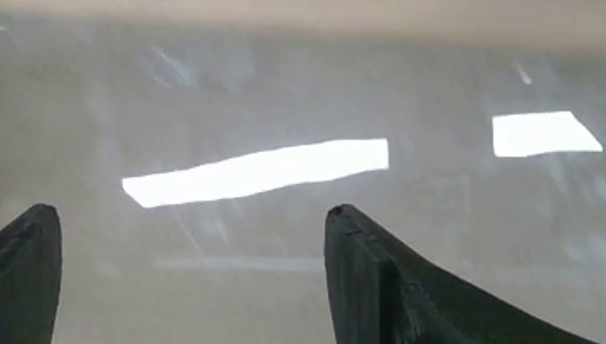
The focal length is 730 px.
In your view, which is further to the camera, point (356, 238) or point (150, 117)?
point (150, 117)

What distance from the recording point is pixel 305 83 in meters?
0.242

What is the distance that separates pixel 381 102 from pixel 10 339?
6.22 inches

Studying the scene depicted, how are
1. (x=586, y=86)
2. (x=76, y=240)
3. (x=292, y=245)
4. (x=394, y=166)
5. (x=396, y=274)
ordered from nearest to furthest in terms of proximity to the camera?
(x=396, y=274) < (x=586, y=86) < (x=394, y=166) < (x=292, y=245) < (x=76, y=240)

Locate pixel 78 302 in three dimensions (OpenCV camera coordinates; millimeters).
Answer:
(-98, 57, 310)

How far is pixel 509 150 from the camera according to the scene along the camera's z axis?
0.233 meters

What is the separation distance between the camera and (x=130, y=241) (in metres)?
0.289

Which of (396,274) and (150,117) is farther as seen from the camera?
(150,117)

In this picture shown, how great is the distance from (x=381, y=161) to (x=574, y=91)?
6.1cm

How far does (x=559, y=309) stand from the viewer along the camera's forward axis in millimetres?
249

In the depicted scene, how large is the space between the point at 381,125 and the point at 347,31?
0.106 feet

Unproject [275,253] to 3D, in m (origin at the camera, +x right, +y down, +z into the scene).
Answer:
(-0.011, 0.030, 0.271)

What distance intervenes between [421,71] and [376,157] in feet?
0.107

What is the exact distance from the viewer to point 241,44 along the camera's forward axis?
0.243 metres

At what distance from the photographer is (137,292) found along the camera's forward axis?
0.978 ft

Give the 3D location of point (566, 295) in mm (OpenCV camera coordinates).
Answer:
(82, 39, 246)

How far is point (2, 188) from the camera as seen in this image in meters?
0.298

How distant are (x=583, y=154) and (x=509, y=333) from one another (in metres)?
0.154

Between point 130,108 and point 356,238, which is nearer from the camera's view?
point 356,238

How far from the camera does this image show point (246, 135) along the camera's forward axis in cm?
25.5

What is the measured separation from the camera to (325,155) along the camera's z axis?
25.0 centimetres

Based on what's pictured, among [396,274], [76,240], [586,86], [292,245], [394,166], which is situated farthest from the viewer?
[76,240]
